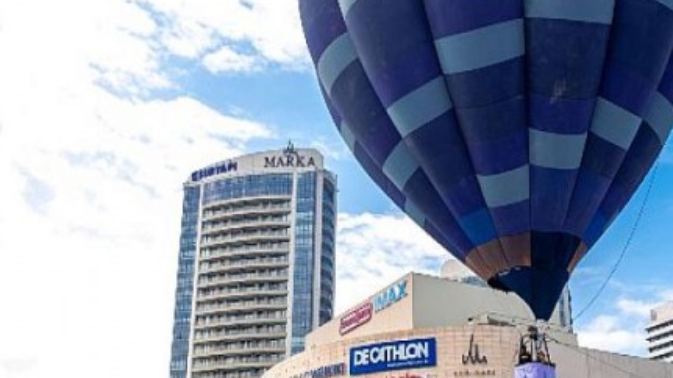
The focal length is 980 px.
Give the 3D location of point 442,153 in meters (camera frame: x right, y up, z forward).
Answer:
(2.70, 0.89, 24.77)

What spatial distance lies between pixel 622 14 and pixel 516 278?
23.2ft

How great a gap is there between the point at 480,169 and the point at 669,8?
6314 mm

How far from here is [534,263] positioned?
78.9 ft

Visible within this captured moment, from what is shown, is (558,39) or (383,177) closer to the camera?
(558,39)

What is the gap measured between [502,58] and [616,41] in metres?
3.03

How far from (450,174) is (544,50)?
393 cm

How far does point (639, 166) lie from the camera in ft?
86.0

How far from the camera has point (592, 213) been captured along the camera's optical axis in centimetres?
2483

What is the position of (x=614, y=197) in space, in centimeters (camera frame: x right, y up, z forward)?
(745, -23, 2587)

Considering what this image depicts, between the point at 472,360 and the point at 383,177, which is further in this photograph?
the point at 472,360

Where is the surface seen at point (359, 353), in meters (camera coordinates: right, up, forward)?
(1.59, -11.13, 66.21)

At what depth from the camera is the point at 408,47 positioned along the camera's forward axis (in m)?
24.4

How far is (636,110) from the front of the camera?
24.7 m

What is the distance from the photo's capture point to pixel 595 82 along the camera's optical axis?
2377 cm

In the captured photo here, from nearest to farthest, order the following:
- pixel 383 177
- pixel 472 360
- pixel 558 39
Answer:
pixel 558 39, pixel 383 177, pixel 472 360

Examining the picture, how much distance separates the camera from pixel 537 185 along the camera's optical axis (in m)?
23.9

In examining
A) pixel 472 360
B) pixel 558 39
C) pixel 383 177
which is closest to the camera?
pixel 558 39

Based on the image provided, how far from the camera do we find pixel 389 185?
93.8 ft

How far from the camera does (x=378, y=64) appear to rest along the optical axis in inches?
990

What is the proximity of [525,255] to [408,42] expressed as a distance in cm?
605

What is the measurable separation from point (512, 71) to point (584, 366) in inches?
1859

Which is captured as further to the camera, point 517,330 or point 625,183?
point 517,330
